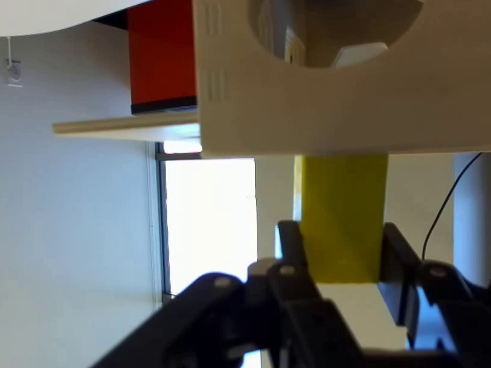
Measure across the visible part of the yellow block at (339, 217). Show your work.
True size ≈ 3.0 cm
Edge pixels: (295, 216), (383, 219)
Size in pixels = √((383 − 295)² + (219 − 216)²) = 88 px
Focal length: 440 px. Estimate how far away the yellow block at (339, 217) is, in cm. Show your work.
Depth = focal length × true size / size in pixels = 440 × 3.0 / 88 = 15.0 cm
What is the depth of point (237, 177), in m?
2.513
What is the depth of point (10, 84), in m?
1.992
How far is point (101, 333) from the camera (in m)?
2.469
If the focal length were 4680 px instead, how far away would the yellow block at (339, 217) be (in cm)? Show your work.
Depth = focal length × true size / size in pixels = 4680 × 3.0 / 88 = 159.5 cm
